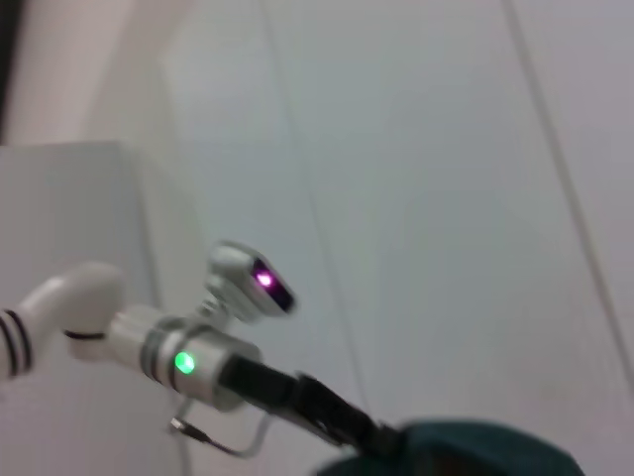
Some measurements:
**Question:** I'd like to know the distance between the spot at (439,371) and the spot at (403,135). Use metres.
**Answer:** 0.256 m.

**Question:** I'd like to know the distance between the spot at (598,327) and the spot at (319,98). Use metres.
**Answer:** 0.389 m.

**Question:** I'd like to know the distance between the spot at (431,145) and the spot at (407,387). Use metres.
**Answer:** 0.279 m.

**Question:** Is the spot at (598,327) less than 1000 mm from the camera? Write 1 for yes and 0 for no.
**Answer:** 1

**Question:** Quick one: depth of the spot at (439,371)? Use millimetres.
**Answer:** 650 mm.

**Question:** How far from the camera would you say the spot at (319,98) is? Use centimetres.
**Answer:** 70.2 cm.

